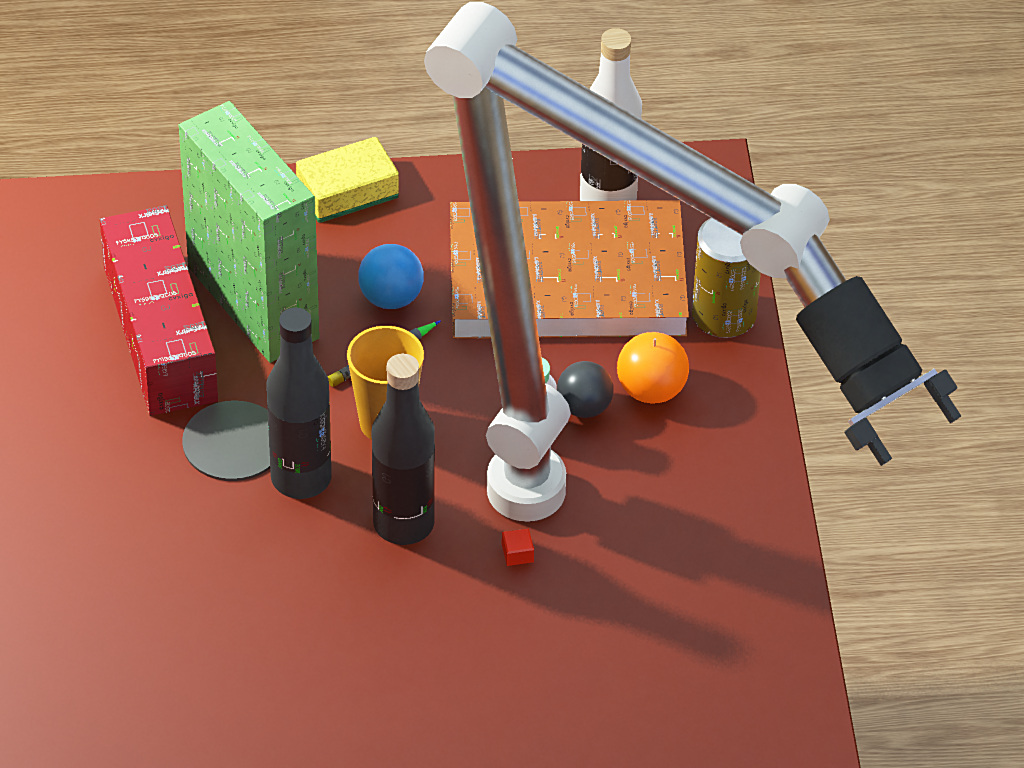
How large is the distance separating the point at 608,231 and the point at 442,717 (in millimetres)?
620

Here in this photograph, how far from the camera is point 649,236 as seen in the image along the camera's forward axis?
411.1 centimetres

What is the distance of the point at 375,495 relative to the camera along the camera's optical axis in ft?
12.62

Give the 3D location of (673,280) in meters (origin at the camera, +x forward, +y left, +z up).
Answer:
(4.071, -0.165, 0.106)

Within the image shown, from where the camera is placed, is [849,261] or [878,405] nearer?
[878,405]

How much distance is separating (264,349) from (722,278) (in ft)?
1.53

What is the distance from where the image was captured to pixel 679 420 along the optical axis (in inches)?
157.04

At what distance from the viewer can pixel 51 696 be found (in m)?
3.75

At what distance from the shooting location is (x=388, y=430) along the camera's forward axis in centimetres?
376.7

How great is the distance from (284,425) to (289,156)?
5.517 feet

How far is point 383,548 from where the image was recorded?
3.88 m

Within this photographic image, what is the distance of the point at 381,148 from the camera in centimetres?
417.5

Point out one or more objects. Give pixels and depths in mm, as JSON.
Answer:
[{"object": "sponge", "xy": [349, 178], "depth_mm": 4146}, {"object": "book", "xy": [584, 269], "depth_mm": 4079}]

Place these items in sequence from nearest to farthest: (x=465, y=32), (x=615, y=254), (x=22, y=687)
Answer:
(x=465, y=32) → (x=22, y=687) → (x=615, y=254)

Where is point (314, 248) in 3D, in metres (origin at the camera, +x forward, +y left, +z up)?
(3.947, 0.195, 0.134)

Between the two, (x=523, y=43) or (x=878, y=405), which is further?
(x=523, y=43)

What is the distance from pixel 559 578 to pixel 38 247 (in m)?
0.69

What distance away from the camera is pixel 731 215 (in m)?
3.56
